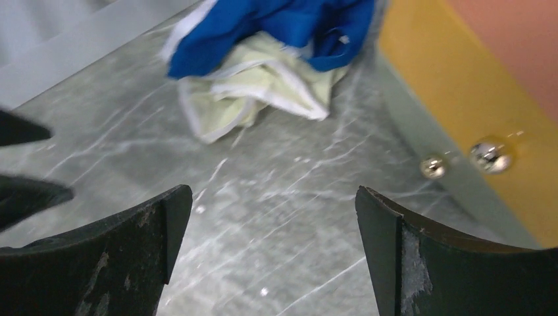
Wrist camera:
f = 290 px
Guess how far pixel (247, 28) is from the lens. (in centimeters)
29.5 cm.
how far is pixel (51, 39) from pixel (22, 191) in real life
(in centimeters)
26.4 cm.
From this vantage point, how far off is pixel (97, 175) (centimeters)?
33.6 cm.
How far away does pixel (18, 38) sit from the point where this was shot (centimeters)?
36.6 cm.
